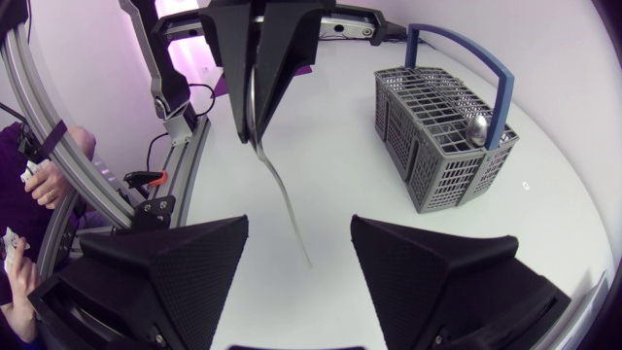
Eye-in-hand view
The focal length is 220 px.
Q: the depth at the spot at (489,122), in centimetres? Digits only.
A: 21.4
Q: Estimate depth: the spot at (487,225). In centimetres, please. Digits only.
A: 23.1
Q: Could you tell me how far apart the spot at (334,20) and the spot at (416,107) really are, in centimetres? Digits only.
A: 18.3
Q: How much farther off is the spot at (334,20) than the spot at (207,287), in centimetres? Digits only.
A: 5.4
Q: Does the spot at (416,107) appear closer to the camera than the spot at (199,27) in this picture? (Y/N)
A: N
